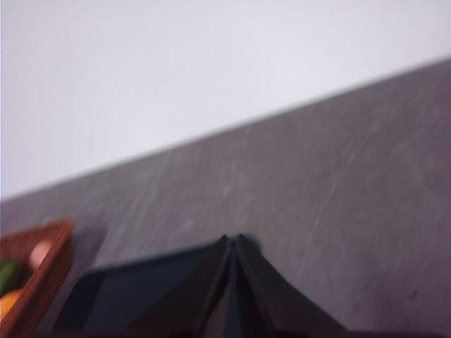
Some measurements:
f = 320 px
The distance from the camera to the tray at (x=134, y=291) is 0.396 m.
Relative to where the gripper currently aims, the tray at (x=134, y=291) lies 0.120 m left and 0.215 m down.
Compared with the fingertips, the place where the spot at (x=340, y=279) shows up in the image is lower.
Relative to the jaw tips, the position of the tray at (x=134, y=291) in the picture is lower.
